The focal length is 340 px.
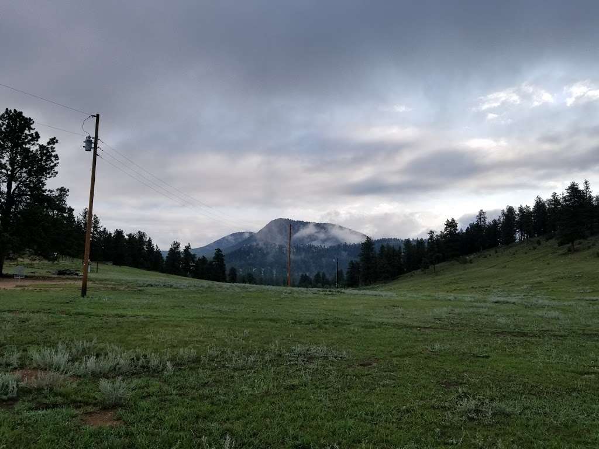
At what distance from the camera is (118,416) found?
6.21 metres

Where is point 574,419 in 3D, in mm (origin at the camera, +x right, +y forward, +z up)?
(5436, 6730, -3853)

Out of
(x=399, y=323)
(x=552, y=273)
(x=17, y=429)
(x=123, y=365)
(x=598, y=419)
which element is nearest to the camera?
(x=17, y=429)

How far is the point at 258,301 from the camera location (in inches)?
1110

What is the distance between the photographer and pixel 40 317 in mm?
15078

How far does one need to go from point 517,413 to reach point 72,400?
29.4 ft

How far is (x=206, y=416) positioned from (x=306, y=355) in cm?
508

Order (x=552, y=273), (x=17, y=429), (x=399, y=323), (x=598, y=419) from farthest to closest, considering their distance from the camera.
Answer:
1. (x=552, y=273)
2. (x=399, y=323)
3. (x=598, y=419)
4. (x=17, y=429)

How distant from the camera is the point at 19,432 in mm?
5355

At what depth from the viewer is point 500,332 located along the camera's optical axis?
16281mm

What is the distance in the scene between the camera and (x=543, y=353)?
1202 cm

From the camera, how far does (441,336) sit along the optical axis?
14.8m

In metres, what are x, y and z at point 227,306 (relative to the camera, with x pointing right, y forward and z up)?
(-4.95, 23.36, -5.63)

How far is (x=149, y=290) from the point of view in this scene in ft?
108

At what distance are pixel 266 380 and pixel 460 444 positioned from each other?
14.6 feet

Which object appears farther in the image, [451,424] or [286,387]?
[286,387]

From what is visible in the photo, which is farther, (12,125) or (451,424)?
(12,125)

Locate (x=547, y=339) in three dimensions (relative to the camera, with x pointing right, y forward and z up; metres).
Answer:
(10.57, 14.51, -4.92)

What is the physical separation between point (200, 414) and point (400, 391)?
14.8ft

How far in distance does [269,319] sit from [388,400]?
11486 mm

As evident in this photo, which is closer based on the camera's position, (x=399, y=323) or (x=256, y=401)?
(x=256, y=401)

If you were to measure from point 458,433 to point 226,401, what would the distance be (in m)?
4.43

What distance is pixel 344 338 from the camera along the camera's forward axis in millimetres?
13898
